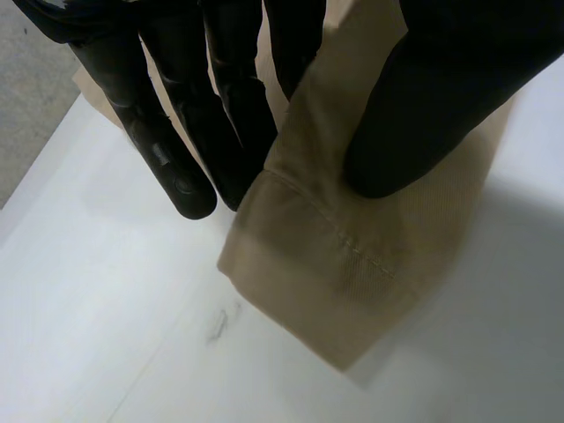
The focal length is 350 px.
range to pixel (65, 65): 555 mm
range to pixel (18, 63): 518 mm
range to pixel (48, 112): 565 mm
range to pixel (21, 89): 533 mm
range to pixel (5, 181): 566 mm
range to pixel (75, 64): 564 mm
